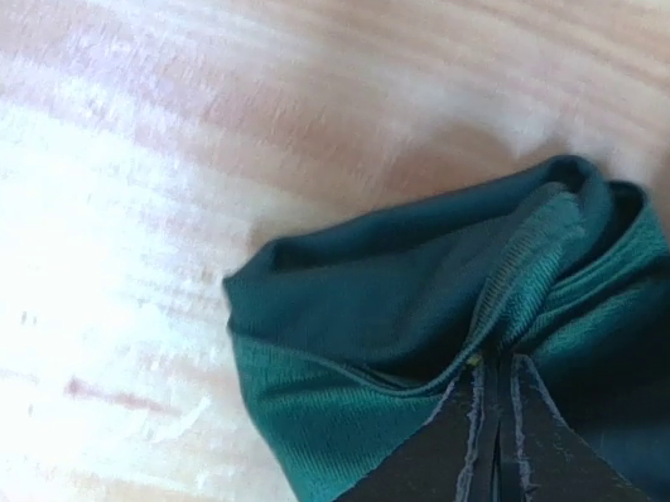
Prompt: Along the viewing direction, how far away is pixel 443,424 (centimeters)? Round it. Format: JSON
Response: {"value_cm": 11}

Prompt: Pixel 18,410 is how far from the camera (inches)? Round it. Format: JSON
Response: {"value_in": 7}

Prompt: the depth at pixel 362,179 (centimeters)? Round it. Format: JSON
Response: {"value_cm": 16}

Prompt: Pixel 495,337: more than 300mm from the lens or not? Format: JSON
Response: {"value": false}

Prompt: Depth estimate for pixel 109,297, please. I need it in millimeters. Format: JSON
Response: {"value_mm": 161}

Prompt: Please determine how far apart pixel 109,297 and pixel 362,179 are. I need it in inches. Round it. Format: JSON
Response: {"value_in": 2}

